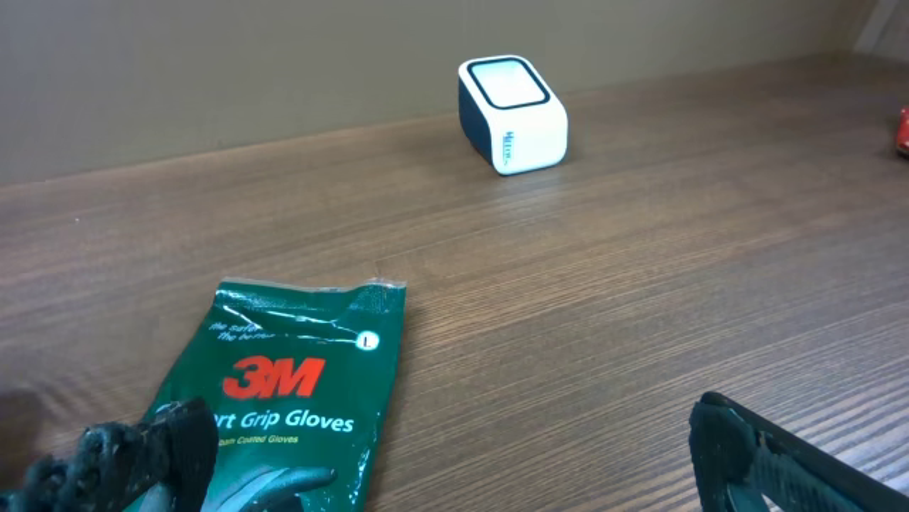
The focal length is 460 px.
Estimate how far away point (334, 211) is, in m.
0.44
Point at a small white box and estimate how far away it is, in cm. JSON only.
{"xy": [513, 113], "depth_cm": 46.2}
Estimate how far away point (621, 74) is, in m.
0.70
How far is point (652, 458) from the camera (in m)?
0.24
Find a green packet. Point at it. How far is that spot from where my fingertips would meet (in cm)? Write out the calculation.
Where the fingertips would meet: pixel (452, 420), depth: about 9.5 cm
Green packet: pixel (289, 360), depth: about 27.9 cm
Forward = object depth - fingertip depth = 27.9 - 9.5 = 18.4 cm
Right of the fingertips: about -10.1 cm
Down from the fingertips: about 2.9 cm
Total distance = sqrt(forward^2 + right^2 + down^2) = sqrt(18.4^2 + (-10.1)^2 + 2.9^2) = 21.2 cm
